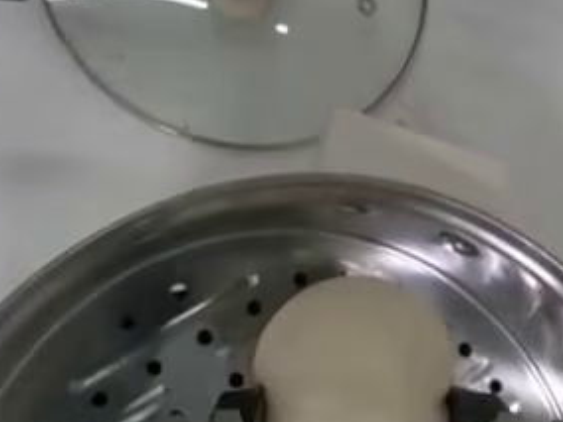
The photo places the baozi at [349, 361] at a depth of 0.224 m.
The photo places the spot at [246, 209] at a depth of 0.233 m.
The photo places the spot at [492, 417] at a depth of 0.191 m.
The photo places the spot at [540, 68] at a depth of 0.523 m.
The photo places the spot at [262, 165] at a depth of 0.463 m.
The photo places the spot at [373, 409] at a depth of 0.215 m.
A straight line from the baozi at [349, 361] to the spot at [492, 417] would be 0.053 m long.
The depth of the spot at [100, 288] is 0.234 m.
